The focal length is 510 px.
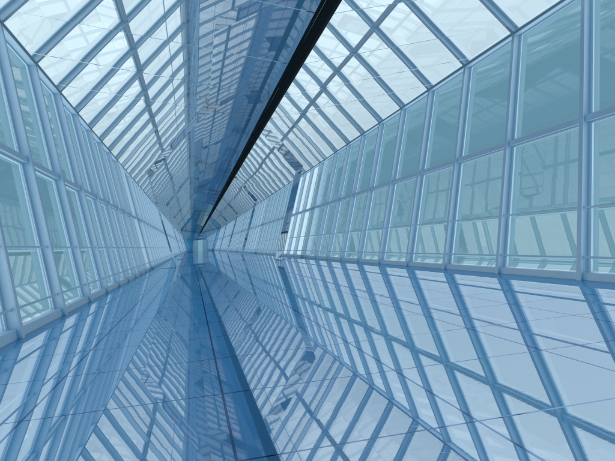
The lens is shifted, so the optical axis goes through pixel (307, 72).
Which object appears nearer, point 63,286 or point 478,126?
point 63,286

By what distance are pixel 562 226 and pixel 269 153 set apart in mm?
31864

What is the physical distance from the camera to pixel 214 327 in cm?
512

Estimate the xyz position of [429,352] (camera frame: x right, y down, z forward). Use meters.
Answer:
(0.82, 1.88, 3.42)

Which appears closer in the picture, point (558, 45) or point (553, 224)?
point (553, 224)

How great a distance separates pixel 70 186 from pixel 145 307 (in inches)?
168

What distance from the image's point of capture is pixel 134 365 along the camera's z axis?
3655 mm

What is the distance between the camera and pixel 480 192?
121 feet

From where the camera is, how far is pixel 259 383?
9.72ft

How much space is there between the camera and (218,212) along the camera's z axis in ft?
150

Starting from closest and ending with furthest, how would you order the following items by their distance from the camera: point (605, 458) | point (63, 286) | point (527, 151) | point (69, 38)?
point (605, 458), point (69, 38), point (63, 286), point (527, 151)

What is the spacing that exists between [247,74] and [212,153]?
8613 mm

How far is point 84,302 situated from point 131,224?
12.5 meters

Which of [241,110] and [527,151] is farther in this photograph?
[527,151]

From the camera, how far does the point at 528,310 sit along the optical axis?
4.79 m

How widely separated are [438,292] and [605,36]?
50.5m

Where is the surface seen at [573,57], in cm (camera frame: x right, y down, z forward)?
(2485, -139, 4754)

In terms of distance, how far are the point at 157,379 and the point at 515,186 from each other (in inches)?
1576

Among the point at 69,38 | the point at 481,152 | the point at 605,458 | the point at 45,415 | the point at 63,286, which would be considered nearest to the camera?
the point at 605,458

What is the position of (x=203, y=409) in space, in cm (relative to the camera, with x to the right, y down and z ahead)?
(-52, 170, 255)

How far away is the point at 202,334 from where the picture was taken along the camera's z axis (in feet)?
15.7

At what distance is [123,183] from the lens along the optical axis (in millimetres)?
20933

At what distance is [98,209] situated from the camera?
43.2 feet
